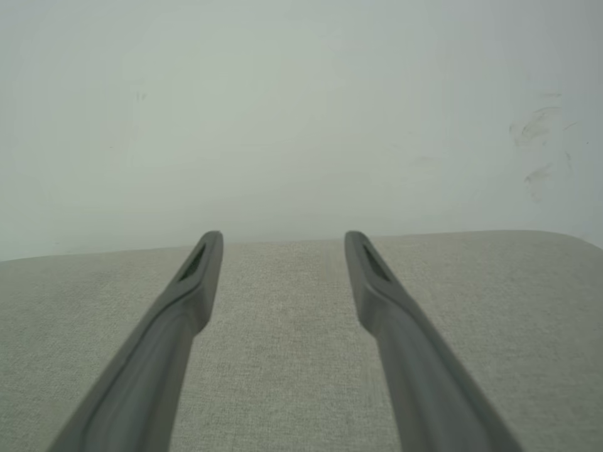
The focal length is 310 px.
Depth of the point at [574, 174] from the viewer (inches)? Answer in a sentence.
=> The point at [574, 174] appears at a camera distance of 23.7 in.
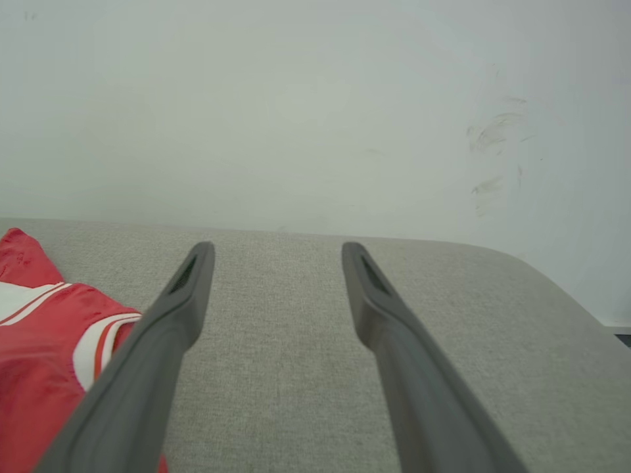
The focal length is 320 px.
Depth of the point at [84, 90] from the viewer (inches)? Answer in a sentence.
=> The point at [84, 90] appears at a camera distance of 18.4 in.
